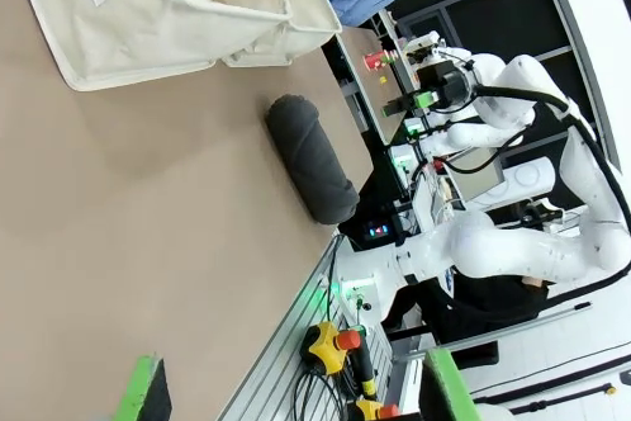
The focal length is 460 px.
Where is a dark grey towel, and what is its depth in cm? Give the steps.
Position in the image: (302, 141)
Opposite edges: (281, 98), (341, 221)
Size in the image = sqrt((341 - 281)**2 + (221 - 98)**2) = 137 px
Physical size ~ 21.0 cm
Distance from the camera = focal length * physical size / size in the image = 460 * 21.0 / 137 = 70.5 cm
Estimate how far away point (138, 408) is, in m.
0.125
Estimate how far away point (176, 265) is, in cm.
42.4
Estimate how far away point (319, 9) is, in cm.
80.4
